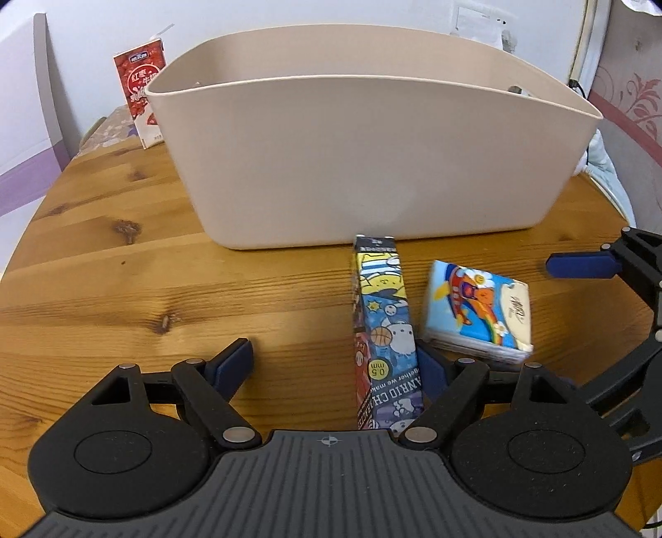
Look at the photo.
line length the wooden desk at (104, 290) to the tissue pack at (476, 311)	9.7 inches
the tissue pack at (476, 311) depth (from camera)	5.9 inches
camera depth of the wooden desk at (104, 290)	7.2 inches
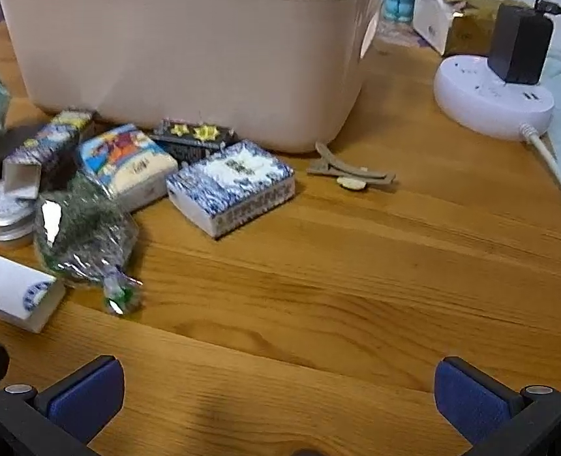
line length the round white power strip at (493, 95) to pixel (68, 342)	14.1 inches
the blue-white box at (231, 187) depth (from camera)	10.8 inches
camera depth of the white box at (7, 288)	8.8 inches
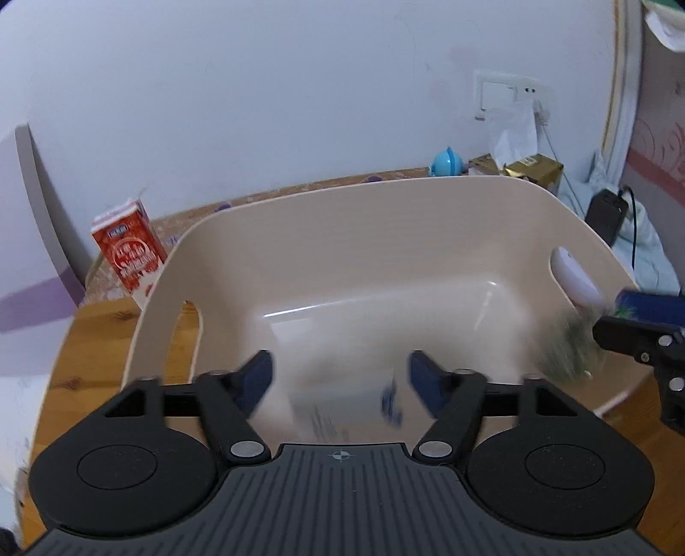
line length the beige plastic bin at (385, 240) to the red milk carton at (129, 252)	9.8 inches
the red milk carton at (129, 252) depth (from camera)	10.5 inches
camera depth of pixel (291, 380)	9.9 inches
